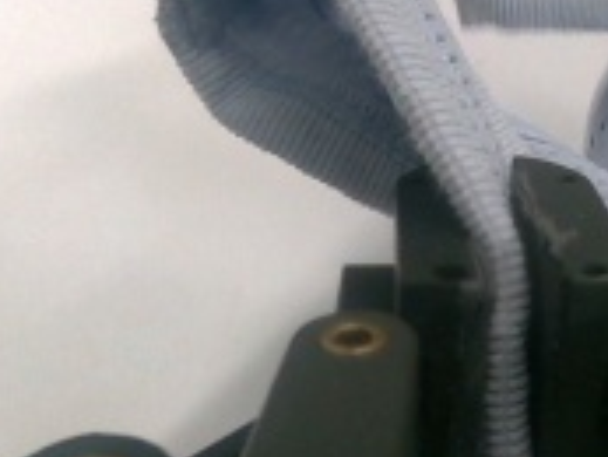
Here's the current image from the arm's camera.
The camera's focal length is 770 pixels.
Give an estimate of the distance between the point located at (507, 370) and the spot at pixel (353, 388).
roughly 3.0 centimetres
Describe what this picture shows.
A close-up of a light blue ribbed fabric item held between dark gripper jaws, with a plain pale surface behind it.
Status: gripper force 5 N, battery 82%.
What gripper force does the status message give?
5 N
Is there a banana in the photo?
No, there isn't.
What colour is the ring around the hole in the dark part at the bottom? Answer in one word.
Gold
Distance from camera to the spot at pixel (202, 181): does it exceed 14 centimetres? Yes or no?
Yes
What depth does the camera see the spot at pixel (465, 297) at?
About 8.7 centimetres.
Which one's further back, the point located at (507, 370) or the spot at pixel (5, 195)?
the spot at pixel (5, 195)
